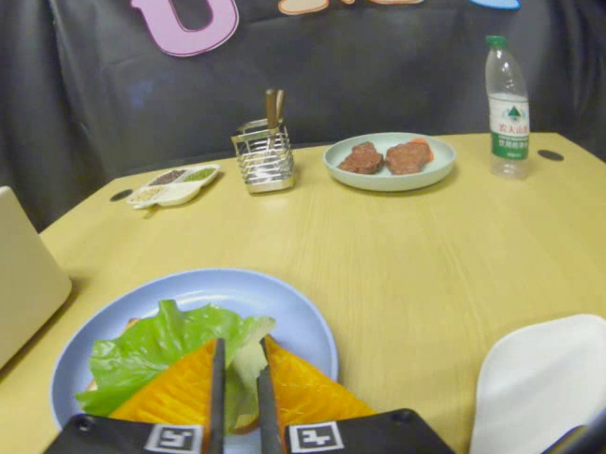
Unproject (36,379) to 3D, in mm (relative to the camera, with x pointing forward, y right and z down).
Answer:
(173, -245, 176)

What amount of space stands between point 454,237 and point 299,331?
0.208 metres

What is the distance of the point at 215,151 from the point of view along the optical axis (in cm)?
83.5

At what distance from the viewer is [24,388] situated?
15.8 cm

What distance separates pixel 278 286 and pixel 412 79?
0.684 metres

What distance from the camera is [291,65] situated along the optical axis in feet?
2.190

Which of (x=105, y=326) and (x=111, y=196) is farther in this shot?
(x=111, y=196)

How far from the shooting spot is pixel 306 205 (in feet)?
1.391

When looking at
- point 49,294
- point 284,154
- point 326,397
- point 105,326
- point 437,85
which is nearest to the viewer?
point 326,397

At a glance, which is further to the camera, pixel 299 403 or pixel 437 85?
pixel 437 85

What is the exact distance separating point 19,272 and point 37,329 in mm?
79

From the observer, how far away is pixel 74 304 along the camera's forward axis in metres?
0.281

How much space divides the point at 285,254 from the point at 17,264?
0.969ft

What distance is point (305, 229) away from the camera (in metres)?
0.369

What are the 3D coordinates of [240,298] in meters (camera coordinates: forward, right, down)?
(0.246, -0.051, 0.068)

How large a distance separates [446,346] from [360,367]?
2.63 inches

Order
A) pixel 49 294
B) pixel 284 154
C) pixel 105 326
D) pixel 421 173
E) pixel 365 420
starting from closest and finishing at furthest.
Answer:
pixel 365 420
pixel 105 326
pixel 49 294
pixel 421 173
pixel 284 154

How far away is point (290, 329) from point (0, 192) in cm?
31.8

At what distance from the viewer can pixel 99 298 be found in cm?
29.3

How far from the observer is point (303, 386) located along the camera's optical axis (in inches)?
4.05

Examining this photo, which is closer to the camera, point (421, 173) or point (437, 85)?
point (421, 173)

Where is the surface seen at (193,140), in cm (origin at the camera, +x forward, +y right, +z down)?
(82.3, -31.2, -29.2)

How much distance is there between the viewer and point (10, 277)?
201 mm
